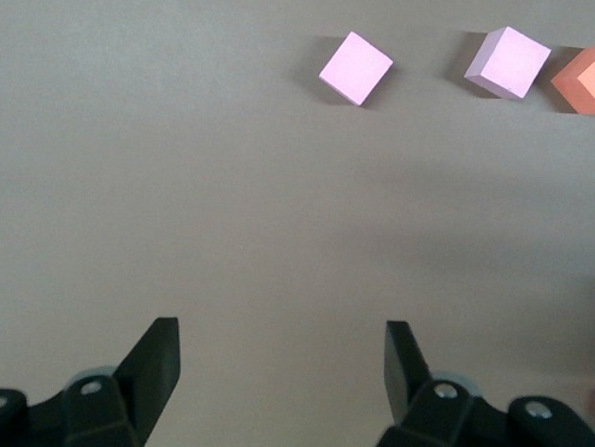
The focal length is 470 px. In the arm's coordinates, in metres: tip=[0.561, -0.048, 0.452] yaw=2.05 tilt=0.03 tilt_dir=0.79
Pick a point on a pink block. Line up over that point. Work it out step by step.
Pink block: pixel (359, 64)
Where the gripper would land: (299, 182)
Gap right in the picture ≈ 0.072 m
Gap up in the picture ≈ 0.145 m
Picture right, in the arm's axes = (cos(yaw), sin(yaw)) = (cos(2.05), sin(2.05)) = (-0.461, 0.887)
Picture up, in the arm's axes = (-sin(yaw), cos(yaw)) = (-0.887, -0.461)
Move = gap right × picture right + gap up × picture up = 0.072 × (-0.461, 0.887) + 0.145 × (-0.887, -0.461) = (-0.162, -0.003) m
Goal = tip + move = (0.561, -0.048) + (-0.162, -0.003) = (0.399, -0.051) m
Distance to move = √((-0.162)² + (-0.003)²) = 0.162 m
Already lined up (within 0.02 m)? 0.162 ≥ 0.02, so no
